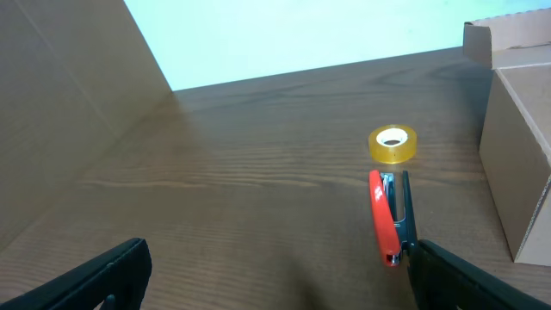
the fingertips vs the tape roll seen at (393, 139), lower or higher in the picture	Lower.
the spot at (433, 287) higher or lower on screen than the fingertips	Lower.
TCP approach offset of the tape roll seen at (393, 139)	25 centimetres.
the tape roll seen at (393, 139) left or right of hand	Right.
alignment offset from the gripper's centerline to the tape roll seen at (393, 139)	Right: 14 centimetres; down: 6 centimetres.
